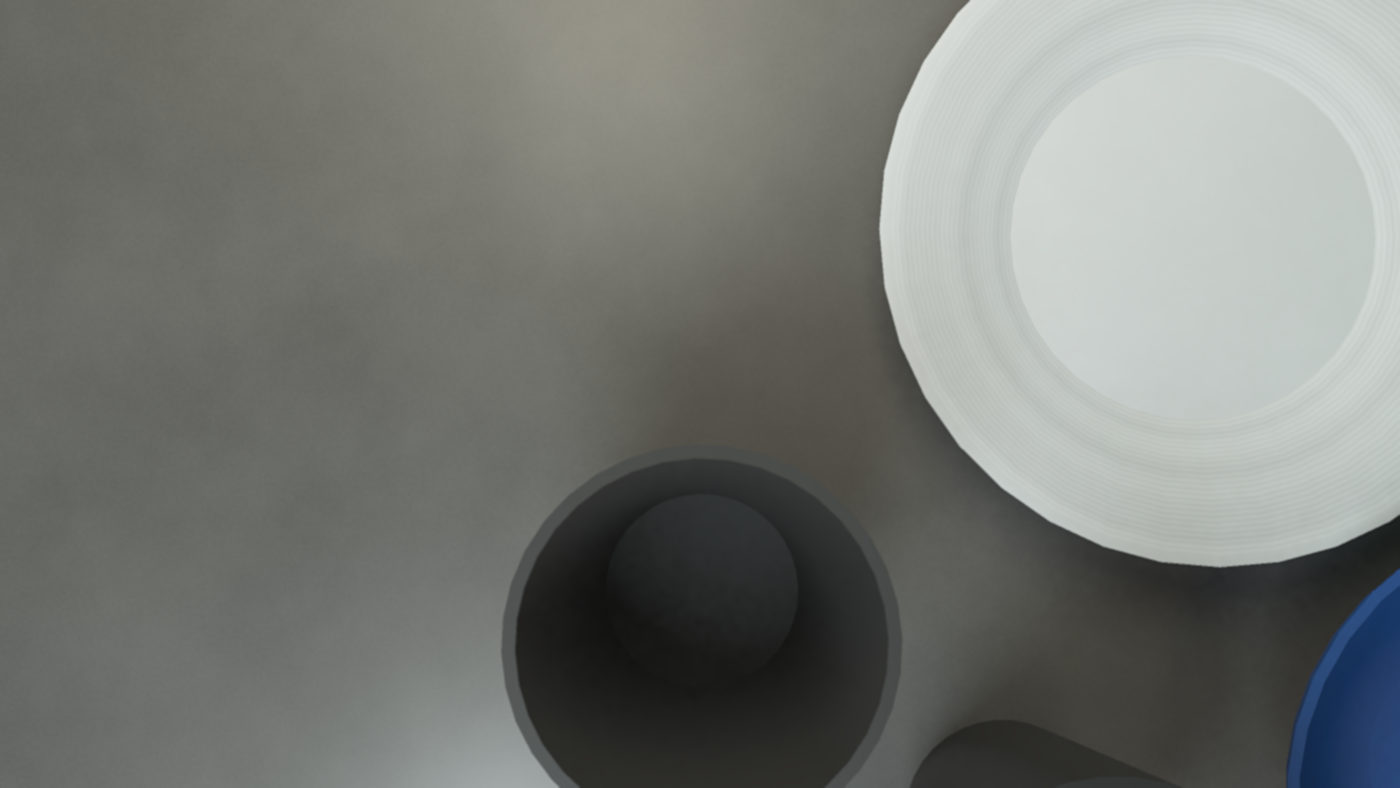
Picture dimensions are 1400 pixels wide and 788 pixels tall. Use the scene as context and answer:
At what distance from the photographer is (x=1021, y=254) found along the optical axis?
0.325m

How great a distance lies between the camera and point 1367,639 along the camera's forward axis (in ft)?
1.027

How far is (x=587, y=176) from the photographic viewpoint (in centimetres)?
33.0

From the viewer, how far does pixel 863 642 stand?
0.861ft

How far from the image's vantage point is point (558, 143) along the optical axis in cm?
33.0

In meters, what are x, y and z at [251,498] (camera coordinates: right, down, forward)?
(-0.130, 0.030, 0.328)

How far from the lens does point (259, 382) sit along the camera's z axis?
1.079ft

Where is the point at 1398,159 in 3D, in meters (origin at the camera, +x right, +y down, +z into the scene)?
(0.199, -0.067, 0.322)

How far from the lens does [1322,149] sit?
326mm

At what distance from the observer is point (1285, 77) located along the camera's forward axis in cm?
32.6

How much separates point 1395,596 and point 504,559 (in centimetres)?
24.5

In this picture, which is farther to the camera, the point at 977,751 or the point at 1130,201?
the point at 1130,201

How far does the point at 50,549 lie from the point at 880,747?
24.7cm

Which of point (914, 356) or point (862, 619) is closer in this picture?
point (862, 619)

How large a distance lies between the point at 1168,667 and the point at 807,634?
10.9 cm

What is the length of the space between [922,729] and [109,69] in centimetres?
30.5

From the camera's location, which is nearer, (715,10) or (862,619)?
(862,619)
